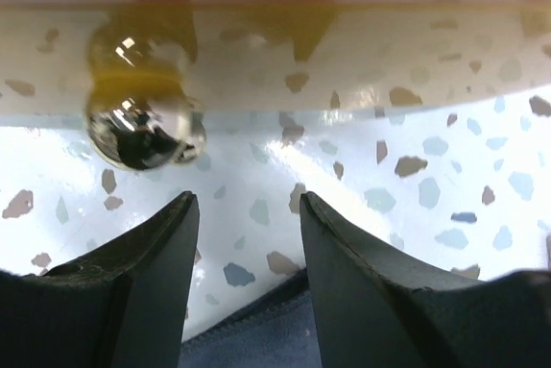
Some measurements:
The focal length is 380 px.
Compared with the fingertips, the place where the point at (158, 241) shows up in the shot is lower.
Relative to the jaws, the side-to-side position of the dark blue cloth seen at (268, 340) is 0.4 inches right.
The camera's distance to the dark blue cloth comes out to 8.0 inches.
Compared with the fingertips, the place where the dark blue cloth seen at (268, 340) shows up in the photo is lower.
